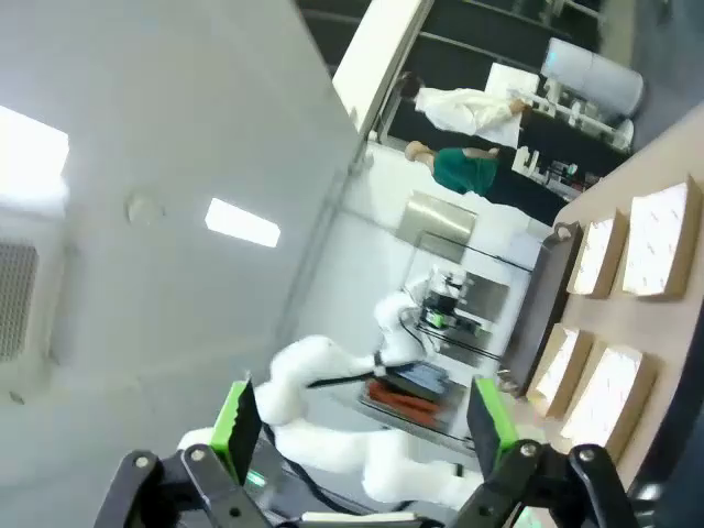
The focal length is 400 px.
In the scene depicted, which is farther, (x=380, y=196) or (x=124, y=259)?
(x=380, y=196)

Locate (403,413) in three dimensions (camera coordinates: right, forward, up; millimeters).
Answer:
(536, 4098, -1495)

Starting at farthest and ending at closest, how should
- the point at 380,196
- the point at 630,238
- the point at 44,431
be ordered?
the point at 380,196 > the point at 44,431 > the point at 630,238

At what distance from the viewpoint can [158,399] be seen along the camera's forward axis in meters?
2.657

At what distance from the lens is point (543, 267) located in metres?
0.960

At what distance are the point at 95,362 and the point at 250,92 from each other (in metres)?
1.931

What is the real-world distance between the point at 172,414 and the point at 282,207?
6.668 feet

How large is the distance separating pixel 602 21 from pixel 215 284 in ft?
15.576

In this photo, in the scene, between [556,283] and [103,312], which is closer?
[556,283]

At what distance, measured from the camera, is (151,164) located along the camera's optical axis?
185.3cm

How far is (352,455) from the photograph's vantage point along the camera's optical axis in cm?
87.0

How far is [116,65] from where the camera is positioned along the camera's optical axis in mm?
1350

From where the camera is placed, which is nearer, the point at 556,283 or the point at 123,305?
the point at 556,283

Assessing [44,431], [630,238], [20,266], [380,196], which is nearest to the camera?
[630,238]

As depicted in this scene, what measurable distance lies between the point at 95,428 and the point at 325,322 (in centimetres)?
288.9

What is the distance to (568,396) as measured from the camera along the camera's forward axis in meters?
0.529

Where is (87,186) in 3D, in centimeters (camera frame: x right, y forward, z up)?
(-121.7, 150.8, 40.2)

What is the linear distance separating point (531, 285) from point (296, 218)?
307.7 cm

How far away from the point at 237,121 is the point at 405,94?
112.6 cm

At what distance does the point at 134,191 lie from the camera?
181.6cm

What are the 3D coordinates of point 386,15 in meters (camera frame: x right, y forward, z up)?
(0.341, 3.483, 2.652)

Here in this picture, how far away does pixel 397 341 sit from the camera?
948 millimetres

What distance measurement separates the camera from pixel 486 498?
2.82 inches
